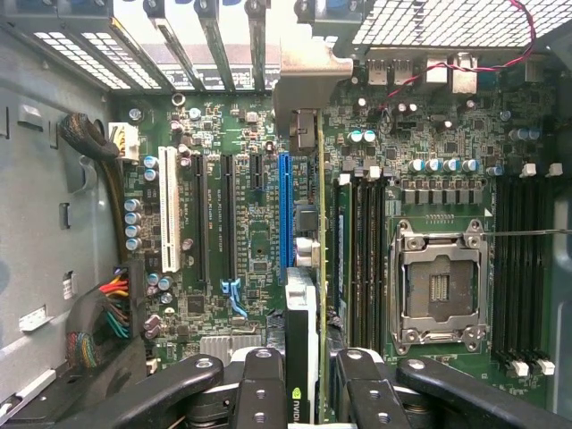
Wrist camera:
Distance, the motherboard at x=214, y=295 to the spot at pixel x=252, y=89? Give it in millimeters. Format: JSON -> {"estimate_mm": 150}
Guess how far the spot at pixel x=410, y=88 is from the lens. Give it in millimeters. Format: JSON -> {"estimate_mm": 250}
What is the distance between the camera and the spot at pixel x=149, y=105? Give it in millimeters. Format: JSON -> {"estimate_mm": 247}
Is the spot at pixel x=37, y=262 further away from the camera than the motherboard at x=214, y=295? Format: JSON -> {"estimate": false}
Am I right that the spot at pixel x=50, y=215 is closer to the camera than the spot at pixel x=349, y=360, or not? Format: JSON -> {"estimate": false}
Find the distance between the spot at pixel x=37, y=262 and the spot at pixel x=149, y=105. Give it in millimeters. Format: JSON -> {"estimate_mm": 131}
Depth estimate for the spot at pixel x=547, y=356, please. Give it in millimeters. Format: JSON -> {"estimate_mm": 265}
